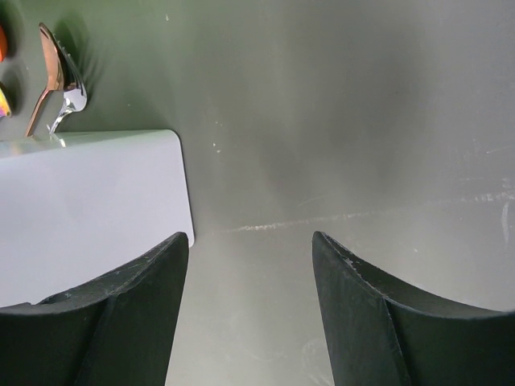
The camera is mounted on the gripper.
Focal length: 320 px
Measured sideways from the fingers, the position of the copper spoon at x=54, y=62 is 155mm to the left.
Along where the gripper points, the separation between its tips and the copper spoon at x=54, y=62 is 157mm.
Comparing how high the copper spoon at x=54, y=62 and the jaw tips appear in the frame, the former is higher.
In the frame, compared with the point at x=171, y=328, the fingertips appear higher.
